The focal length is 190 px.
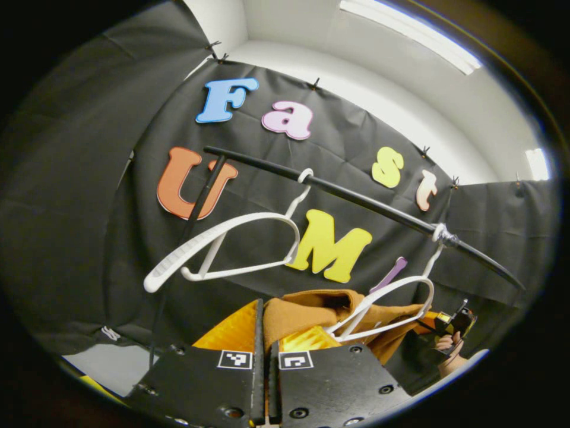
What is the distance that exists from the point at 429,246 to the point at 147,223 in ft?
4.538

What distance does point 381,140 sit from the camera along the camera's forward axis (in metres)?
0.798

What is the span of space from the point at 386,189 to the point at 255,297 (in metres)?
0.783

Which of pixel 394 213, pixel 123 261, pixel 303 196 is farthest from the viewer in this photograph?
pixel 123 261

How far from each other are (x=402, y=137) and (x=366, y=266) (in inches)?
31.22

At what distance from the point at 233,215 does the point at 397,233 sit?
29.29 inches

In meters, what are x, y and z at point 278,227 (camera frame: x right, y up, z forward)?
(-0.025, -0.059, 0.701)

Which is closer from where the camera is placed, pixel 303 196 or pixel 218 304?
pixel 303 196

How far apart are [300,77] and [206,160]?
28.80 inches

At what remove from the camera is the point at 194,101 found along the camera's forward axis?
648mm

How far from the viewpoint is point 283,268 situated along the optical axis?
0.698 meters

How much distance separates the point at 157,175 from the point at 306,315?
78.2 centimetres

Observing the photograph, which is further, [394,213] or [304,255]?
[304,255]

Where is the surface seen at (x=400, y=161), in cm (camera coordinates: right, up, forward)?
(58.7, 30.1, 80.0)

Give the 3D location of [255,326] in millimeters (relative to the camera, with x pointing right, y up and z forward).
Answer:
(-16, -75, 93)

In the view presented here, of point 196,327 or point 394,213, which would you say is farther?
point 196,327

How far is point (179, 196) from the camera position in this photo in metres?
0.645

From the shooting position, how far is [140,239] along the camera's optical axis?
2.040ft

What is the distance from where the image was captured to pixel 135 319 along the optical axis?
61.2cm

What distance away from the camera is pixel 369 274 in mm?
760

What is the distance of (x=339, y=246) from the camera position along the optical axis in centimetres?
73.1

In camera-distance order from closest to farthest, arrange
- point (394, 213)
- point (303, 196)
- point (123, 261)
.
1. point (394, 213)
2. point (303, 196)
3. point (123, 261)

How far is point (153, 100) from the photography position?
51.7cm
